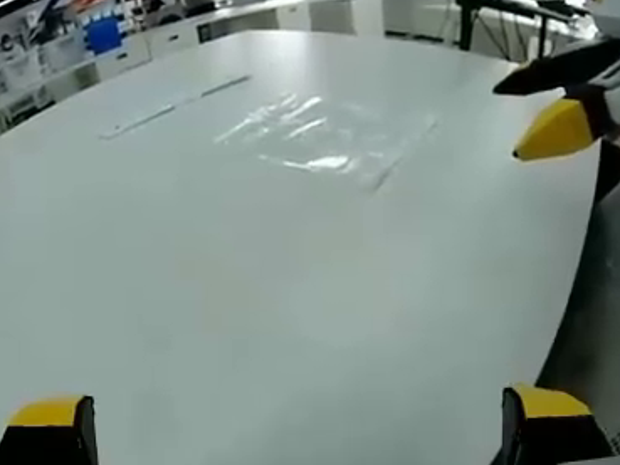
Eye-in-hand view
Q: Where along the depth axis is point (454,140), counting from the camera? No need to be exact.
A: The estimated depth of point (454,140) from the camera is 36 centimeters.
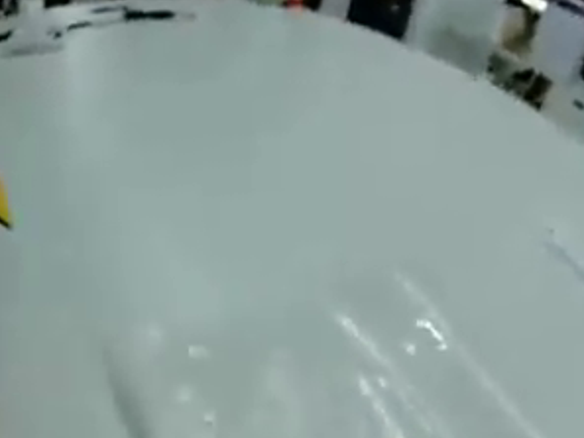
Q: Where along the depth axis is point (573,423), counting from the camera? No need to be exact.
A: The estimated depth of point (573,423) from the camera is 21 centimeters.
